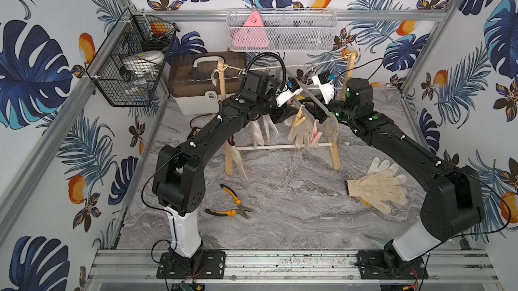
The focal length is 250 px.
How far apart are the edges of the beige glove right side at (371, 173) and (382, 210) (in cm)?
13.1
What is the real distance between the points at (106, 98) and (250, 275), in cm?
69.9
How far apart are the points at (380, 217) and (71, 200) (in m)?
0.945
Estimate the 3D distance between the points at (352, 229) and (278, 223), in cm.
24.9
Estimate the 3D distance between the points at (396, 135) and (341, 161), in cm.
42.9
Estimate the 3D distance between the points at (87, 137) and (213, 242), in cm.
50.3
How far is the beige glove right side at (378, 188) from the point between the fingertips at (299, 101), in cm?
43.9
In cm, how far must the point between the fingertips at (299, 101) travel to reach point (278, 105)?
8.5
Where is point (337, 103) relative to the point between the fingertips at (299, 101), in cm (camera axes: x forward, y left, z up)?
-8.7, -9.9, -1.3
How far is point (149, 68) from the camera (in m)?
0.833
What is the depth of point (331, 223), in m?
0.844
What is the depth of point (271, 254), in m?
0.790
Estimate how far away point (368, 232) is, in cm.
83.0
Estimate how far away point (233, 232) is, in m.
0.828
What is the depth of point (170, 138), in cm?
106.0
